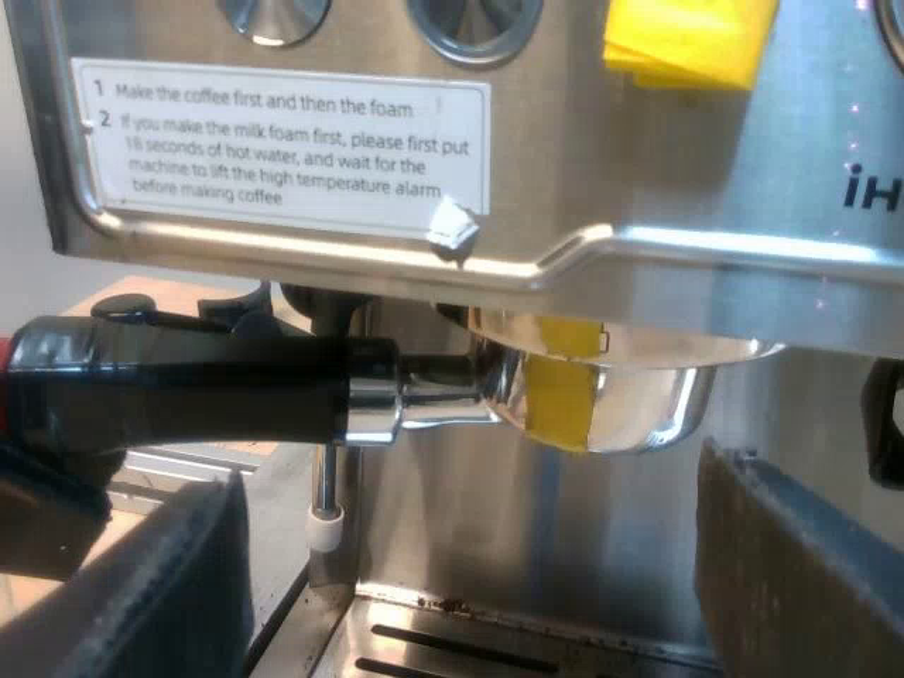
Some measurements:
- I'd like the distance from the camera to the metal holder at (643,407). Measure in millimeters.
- about 186 millimeters
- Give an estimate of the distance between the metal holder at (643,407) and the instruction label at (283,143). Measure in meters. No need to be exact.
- about 0.09 meters
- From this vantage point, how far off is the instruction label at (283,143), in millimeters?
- about 145 millimeters
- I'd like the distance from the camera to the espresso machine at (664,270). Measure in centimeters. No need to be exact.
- about 14 centimeters
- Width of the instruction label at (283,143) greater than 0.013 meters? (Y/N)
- Y
